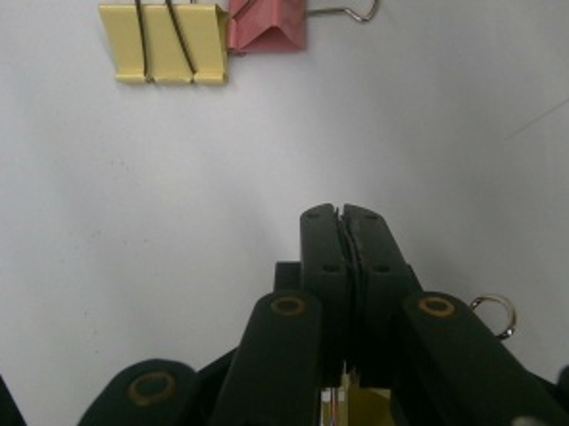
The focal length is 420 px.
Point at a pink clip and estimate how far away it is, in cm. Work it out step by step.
Location: (268, 22)
Opposite edges: (229, 26), (304, 26)
Apparent span = 304 - 229 = 75 px
Real span ~ 2.7 cm
Distance from the camera = focal length * real span / apparent span = 420 * 2.7 / 75 = 15.1 cm
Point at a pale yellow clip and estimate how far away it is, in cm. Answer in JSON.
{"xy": [210, 60], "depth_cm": 15.0}
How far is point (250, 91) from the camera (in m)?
0.159
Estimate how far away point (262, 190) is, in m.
0.158
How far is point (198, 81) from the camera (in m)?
0.154
